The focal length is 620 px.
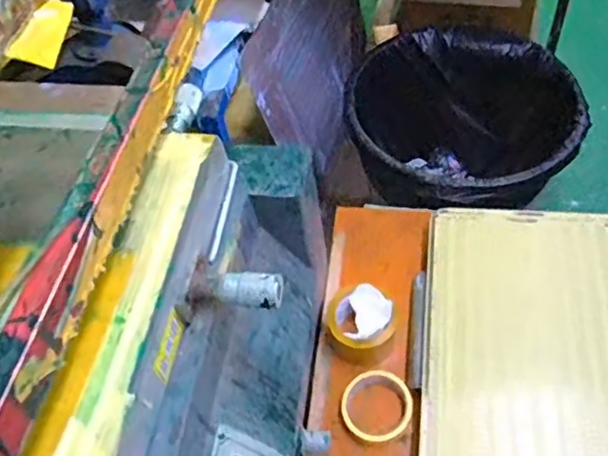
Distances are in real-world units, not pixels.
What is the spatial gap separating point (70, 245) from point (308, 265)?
0.649m

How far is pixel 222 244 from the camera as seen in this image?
0.711 metres

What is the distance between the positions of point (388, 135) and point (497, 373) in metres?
0.903

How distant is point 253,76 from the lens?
149.0 cm

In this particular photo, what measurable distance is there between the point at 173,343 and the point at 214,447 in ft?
0.397

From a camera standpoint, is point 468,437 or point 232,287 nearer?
point 232,287

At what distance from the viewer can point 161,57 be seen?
0.265m

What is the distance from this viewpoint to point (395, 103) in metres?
1.580

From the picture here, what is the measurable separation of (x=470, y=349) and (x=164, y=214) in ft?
1.515

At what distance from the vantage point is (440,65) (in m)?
1.518

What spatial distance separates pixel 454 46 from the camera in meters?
1.478

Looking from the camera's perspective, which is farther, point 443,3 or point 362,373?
point 443,3

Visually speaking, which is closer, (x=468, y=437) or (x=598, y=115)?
(x=468, y=437)

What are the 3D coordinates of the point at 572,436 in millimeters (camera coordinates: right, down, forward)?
(342, 264, 768)

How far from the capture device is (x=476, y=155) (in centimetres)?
159.4

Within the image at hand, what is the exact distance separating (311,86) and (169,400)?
1.311 meters

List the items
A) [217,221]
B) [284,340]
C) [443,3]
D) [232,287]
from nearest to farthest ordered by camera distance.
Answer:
[232,287] < [217,221] < [284,340] < [443,3]

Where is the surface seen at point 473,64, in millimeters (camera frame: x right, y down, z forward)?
(427, -411, 1489)

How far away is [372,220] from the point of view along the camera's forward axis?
1053mm

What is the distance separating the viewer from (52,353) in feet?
0.664

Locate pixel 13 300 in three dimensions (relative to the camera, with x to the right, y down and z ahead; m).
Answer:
(-0.085, 0.021, 0.198)

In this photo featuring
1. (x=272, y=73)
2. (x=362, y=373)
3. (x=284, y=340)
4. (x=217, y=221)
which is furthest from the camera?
(x=272, y=73)

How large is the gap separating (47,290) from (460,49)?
1434mm
